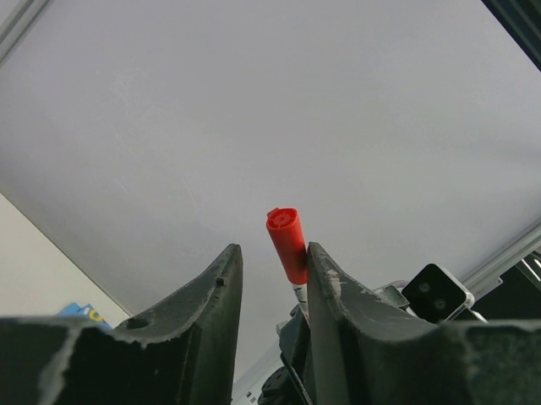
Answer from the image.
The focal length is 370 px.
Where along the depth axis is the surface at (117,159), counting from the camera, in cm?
About 77.7 cm
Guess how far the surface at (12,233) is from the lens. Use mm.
About 692 mm
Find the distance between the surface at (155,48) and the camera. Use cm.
About 72.2 cm
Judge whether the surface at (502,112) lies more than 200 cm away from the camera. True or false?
False
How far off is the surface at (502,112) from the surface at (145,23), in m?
About 0.710 m
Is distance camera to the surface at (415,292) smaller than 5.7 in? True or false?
False
